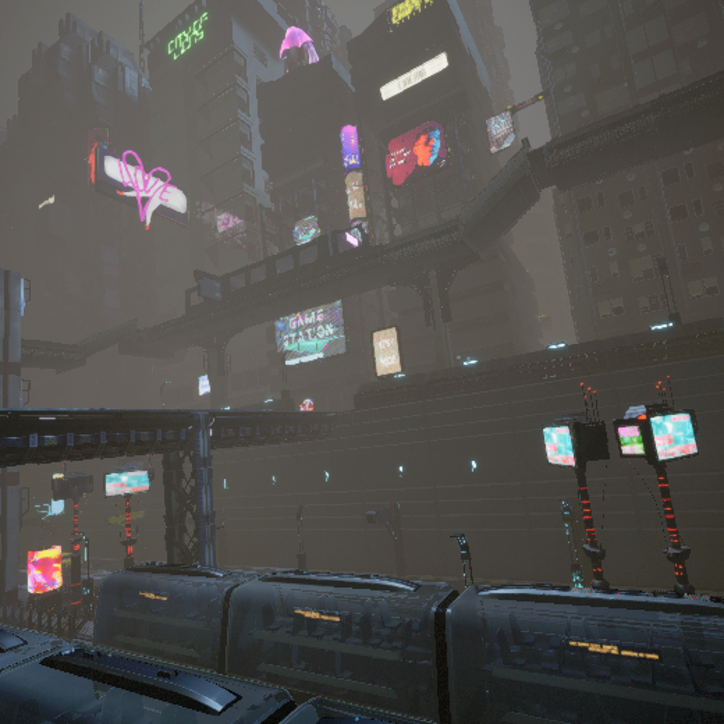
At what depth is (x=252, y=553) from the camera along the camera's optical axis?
39.0 m

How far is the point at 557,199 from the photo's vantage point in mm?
41856

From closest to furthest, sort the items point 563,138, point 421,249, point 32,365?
point 563,138 < point 421,249 < point 32,365

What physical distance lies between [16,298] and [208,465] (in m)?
28.1

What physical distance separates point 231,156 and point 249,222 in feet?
34.8

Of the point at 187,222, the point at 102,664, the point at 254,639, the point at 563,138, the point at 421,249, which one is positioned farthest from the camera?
the point at 187,222

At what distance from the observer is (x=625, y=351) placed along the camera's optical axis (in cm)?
2557

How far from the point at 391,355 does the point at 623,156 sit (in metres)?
33.2

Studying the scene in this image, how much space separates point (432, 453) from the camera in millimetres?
30993

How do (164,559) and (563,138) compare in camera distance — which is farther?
(164,559)

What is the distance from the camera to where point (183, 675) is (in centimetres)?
886

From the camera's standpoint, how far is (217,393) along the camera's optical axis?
48065 millimetres

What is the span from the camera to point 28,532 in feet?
195

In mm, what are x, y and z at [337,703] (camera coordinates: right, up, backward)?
(-701, -10087, -12877)

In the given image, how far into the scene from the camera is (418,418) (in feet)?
104

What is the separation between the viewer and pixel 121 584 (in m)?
20.8

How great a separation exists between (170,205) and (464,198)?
160 ft

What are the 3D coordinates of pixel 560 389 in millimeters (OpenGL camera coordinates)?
(12172, -1685, -26791)

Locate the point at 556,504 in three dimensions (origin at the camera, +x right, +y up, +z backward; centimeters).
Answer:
(1175, -863, -2623)

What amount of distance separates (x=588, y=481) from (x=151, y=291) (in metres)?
78.4

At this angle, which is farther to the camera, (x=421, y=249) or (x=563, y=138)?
(x=421, y=249)

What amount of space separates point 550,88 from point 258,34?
60.1 metres

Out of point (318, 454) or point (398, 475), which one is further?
point (318, 454)
